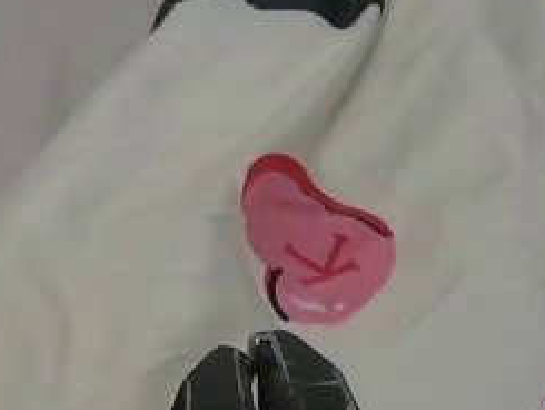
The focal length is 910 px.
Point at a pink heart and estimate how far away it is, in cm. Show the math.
Location: (314, 243)
Edges: (241, 206), (375, 298)
Size in pixels = sqrt((375 - 241)**2 + (298 - 206)**2) = 163 px
Physical size ~ 5.6 cm
Distance from the camera = focal length * physical size / size in pixels = 910 * 5.6 / 163 = 31.3 cm
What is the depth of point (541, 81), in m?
0.411
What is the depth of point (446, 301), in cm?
30.8
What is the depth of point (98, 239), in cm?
30.3
